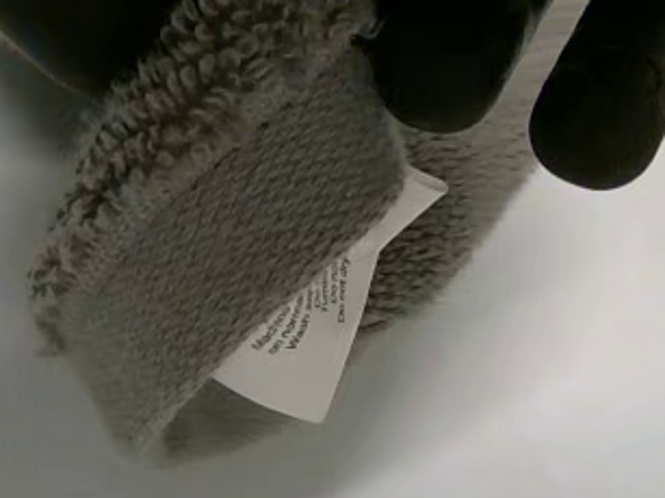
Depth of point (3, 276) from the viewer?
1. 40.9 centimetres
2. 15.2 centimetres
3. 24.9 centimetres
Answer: 2. 15.2 centimetres
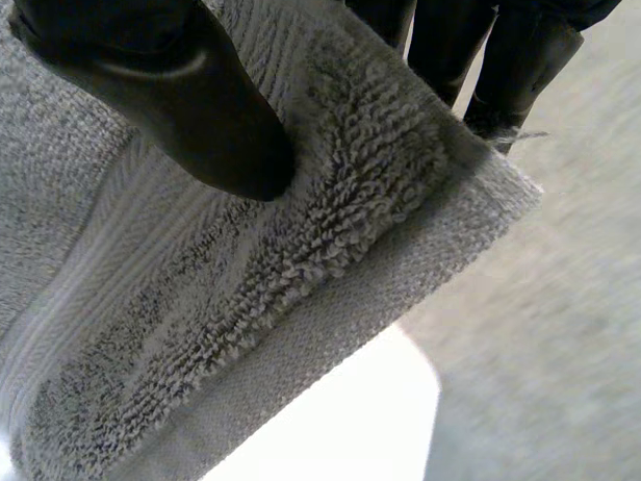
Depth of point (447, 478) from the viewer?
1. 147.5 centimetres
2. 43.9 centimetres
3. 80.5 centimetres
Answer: 3. 80.5 centimetres
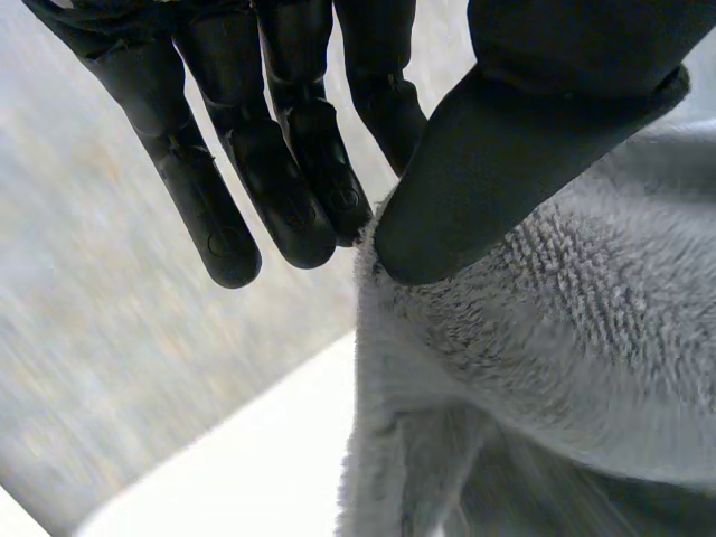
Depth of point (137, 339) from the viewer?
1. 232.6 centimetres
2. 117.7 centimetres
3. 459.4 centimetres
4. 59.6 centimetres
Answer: 4. 59.6 centimetres
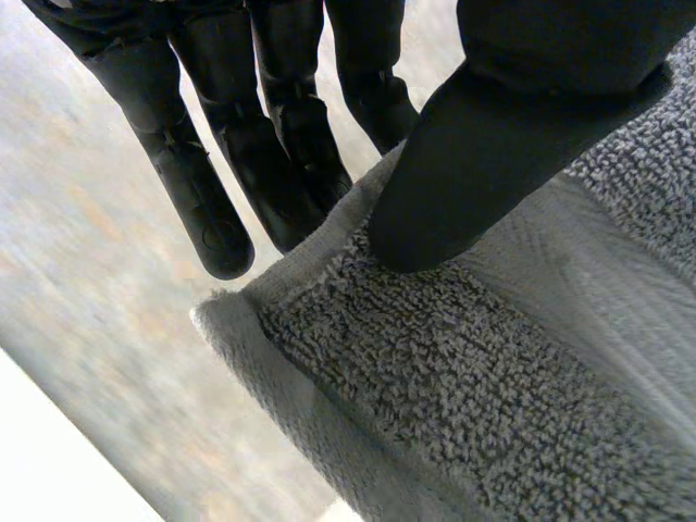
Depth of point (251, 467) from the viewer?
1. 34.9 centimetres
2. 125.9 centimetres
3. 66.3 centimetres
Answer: 3. 66.3 centimetres
